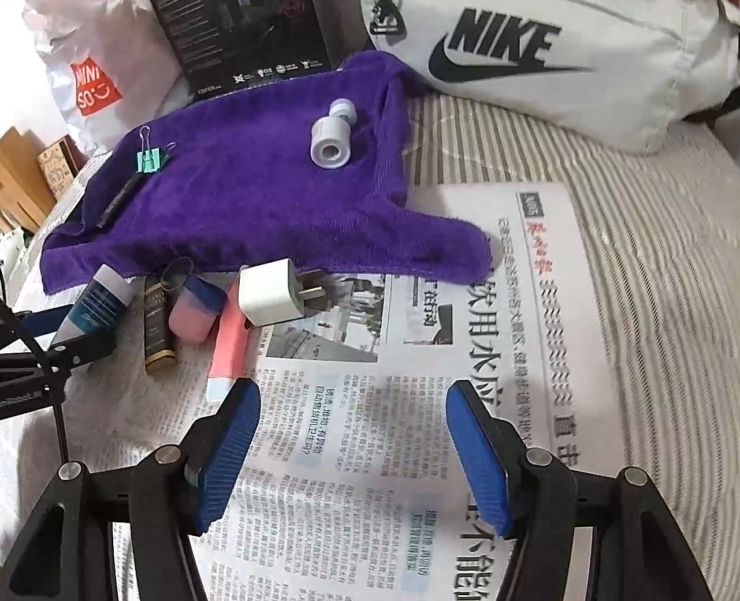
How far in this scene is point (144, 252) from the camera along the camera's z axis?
20.9 centimetres

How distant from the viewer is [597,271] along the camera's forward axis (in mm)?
172

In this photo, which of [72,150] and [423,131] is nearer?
[423,131]

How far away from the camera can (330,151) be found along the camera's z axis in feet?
0.797

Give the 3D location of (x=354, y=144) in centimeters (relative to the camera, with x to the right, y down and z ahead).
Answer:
(-1.1, -12.3, 26.1)

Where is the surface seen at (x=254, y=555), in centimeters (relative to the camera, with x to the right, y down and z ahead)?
(-5.0, 11.4, 12.2)

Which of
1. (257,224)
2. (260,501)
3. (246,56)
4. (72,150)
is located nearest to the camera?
(260,501)

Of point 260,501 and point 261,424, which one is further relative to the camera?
point 261,424

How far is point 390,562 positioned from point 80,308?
235 millimetres

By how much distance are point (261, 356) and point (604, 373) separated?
0.576 feet

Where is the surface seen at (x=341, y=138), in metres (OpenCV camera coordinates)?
(-0.019, -0.113, 0.231)

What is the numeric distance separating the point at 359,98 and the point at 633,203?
246 mm

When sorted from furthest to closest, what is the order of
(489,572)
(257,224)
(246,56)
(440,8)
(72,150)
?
(72,150) → (246,56) → (440,8) → (257,224) → (489,572)

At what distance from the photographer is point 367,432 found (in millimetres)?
150

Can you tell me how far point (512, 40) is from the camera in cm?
20.4

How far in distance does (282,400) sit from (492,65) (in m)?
0.287

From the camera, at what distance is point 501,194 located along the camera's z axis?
0.205 metres

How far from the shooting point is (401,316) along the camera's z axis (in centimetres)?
18.2

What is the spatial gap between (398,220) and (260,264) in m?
0.091

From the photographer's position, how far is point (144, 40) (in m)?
0.301

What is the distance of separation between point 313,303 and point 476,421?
12.6cm

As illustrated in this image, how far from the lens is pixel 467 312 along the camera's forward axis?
175 mm

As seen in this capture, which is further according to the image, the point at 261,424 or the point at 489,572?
the point at 261,424
